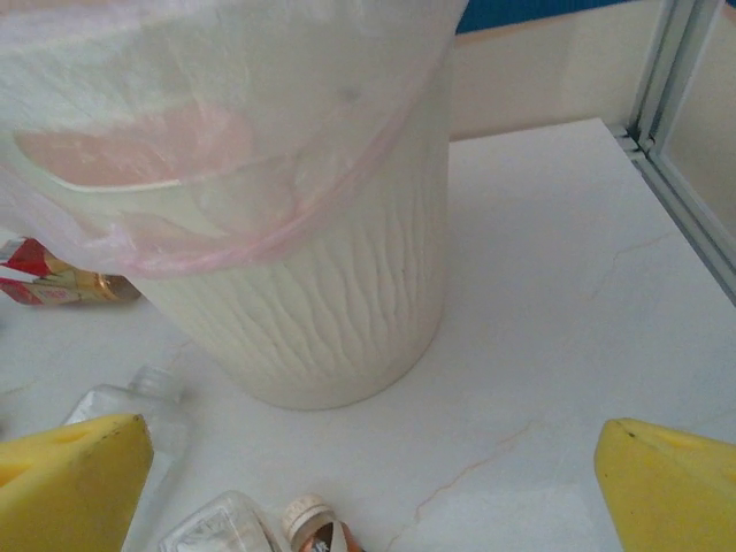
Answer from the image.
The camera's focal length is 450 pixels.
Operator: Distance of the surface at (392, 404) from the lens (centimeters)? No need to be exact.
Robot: 36
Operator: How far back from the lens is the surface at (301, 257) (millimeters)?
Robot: 216
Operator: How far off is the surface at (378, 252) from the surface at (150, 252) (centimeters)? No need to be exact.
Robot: 11
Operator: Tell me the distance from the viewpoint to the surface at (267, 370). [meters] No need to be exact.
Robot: 0.31
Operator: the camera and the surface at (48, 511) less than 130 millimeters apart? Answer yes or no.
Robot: yes
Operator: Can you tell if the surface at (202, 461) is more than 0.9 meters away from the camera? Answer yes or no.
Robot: no
